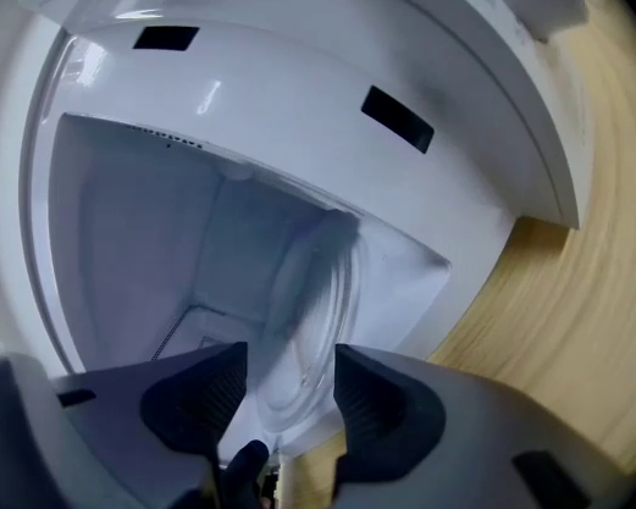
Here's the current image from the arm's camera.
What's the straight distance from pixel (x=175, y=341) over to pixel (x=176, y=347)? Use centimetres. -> 1.2 centimetres.
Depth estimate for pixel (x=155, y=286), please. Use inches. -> 7.1 inches.
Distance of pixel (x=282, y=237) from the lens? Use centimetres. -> 31.9 centimetres.
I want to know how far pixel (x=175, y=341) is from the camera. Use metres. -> 0.242 metres.
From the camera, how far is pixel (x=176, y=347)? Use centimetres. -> 23.6 centimetres.
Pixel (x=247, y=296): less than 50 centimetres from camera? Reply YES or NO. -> YES.
